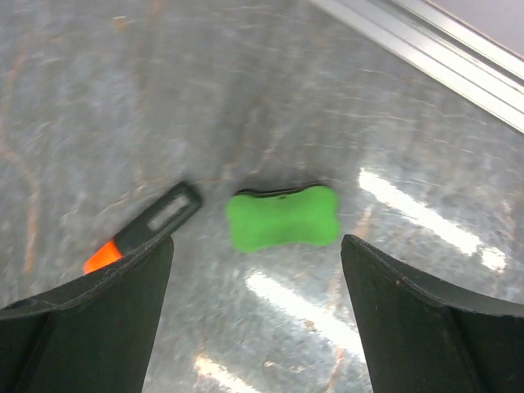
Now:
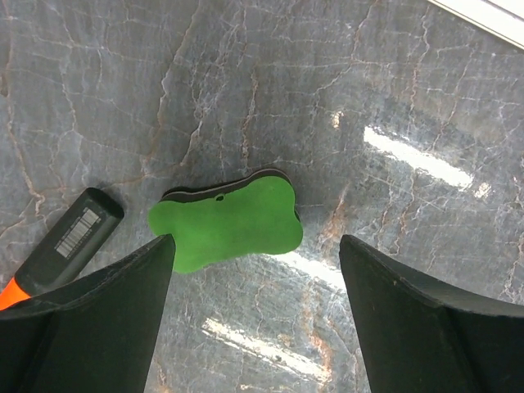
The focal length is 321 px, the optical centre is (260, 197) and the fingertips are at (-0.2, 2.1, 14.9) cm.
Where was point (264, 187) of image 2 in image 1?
[315, 193]
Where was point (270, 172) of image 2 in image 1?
[320, 184]
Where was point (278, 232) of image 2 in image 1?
[319, 229]
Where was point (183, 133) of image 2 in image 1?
[259, 150]
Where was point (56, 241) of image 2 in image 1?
[149, 217]
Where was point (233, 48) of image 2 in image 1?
[304, 97]
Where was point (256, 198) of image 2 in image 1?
[308, 201]
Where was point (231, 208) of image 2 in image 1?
[288, 206]
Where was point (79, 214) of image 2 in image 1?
[171, 199]
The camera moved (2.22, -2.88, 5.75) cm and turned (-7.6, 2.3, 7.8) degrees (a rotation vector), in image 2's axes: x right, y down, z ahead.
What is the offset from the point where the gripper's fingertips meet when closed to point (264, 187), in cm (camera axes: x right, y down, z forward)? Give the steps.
Same point in image 1: (315, 193)
Lens distortion: small
Corrected for the turn = (315, 193) rotated by (7.6, -2.3, -7.8) degrees = (298, 144)
Shift in y = 144 - 187 = -43 px
Pixels from centre = 144 - 197 = -53 px
Depth = (focal length × move down - pixels from centre × move ahead) / shift = (321 × (-2.88) - (-53) × 5.75) / (-43) = (-924.48 - (-304.75)) / (-43) = -619.73 / (-43) = 14.4 cm
Right of the camera = (x - centre x) × depth / focal length = (264 - 260) × 14.4 / 321 = 0.2 cm
Down from the camera = (y - centre y) × depth / focal length = (187 - 197) × 14.4 / 321 = -0.4 cm
From the fingertips = (right, down, depth) - fingertips = (0.2, -0.4, 14.4) - (-0.2, 2.1, 14.9) = (0.4, -2.5, -0.5) cm
If I closed now, would that point be between the fingertips? no
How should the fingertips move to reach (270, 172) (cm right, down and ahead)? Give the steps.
Same point in image 1: (320, 184)
Lens distortion: small
Corrected for the turn = (320, 184) rotated by (7.6, -2.3, -7.8) degrees = (302, 134)
Shift in y = 134 - 172 = -38 px
Pixels from centre = 134 - 197 = -63 px
Depth = (focal length × move down - pixels from centre × move ahead) / shift = (321 × (-2.88) - (-63) × 5.75) / (-38) = (-924.48 - (-362.25)) / (-38) = -562.23 / (-38) = 14.8 cm
Right of the camera = (x - centre x) × depth / focal length = (270 - 260) × 14.8 / 321 = 0.5 cm
Down from the camera = (y - centre y) × depth / focal length = (172 - 197) × 14.8 / 321 = -1.2 cm
From the fingertips = (right, down, depth) - fingertips = (0.5, -1.2, 14.8) - (-0.2, 2.1, 14.9) = (0.7, -3.3, -0.1) cm
If I closed now, would that point be between the fingertips? no
